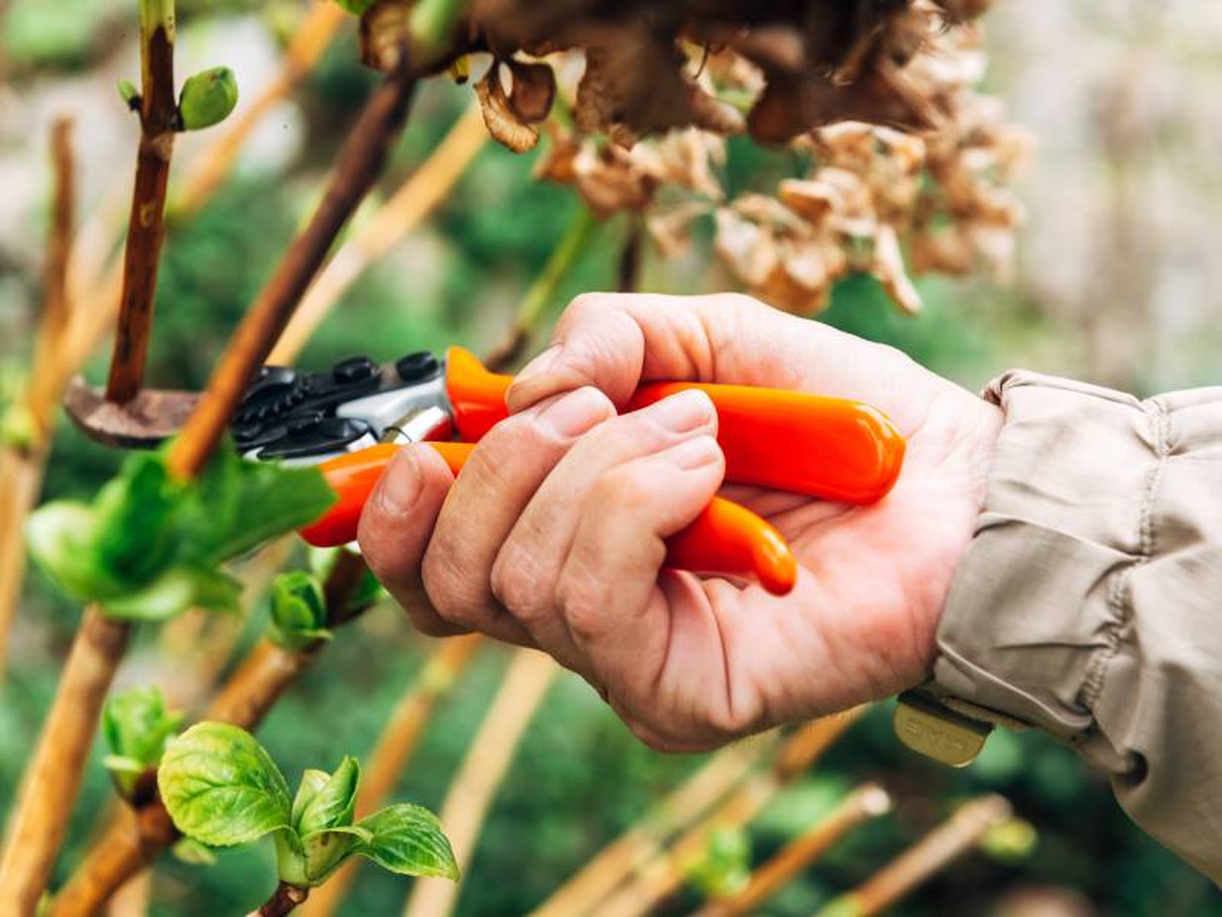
The pruning shears is roughly 6 centimeters across.
